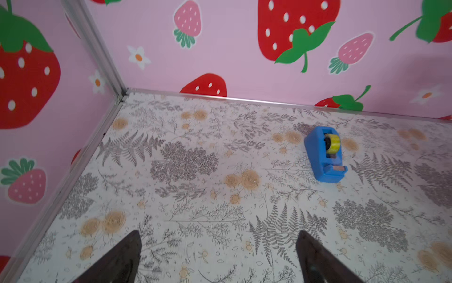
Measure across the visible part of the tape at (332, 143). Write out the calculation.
Actual span ≈ 4.1 cm
Edge pixels: (331, 134), (334, 154)
Span in the image = √((334 - 331)² + (154 - 134)²) = 20 px
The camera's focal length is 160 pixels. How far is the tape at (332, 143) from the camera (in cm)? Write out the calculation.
Depth = focal length × actual span / span in the image = 160 × 4.1 / 20 = 32.8 cm
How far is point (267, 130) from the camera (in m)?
0.421
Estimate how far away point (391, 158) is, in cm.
38.2
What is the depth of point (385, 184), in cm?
34.5
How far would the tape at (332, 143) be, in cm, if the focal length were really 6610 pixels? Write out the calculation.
Depth = focal length × actual span / span in the image = 6610 × 4.1 / 20 = 1355.0 cm
